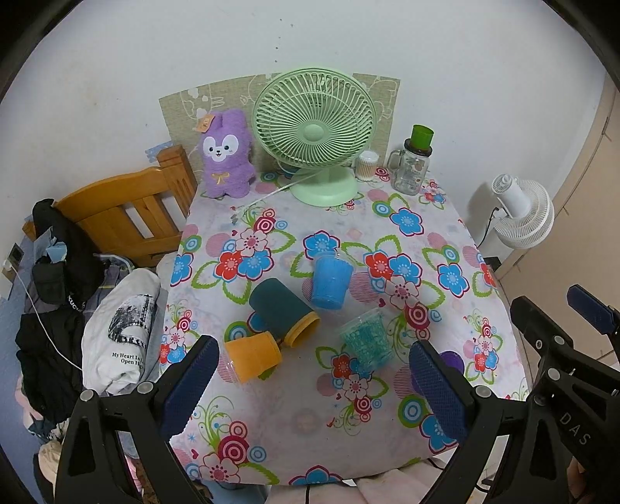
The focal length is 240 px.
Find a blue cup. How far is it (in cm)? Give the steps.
Pixel: (332, 268)
Endpoints: (313, 278), (350, 280)
Apparent size = sqrt((350 - 313)^2 + (280 - 278)^2) = 37 px
Real size: about 6.0 cm
Depth = focal length * real size / apparent size = 240 * 6.0 / 37 = 38.9 cm
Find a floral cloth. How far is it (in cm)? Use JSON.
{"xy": [317, 419], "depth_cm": 31.0}
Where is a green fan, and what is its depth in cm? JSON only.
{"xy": [313, 118], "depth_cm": 32.6}
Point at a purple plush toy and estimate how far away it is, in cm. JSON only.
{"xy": [224, 144], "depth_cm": 46.9}
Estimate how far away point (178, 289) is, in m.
0.428
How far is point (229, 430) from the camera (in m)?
0.293
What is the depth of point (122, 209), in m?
0.596
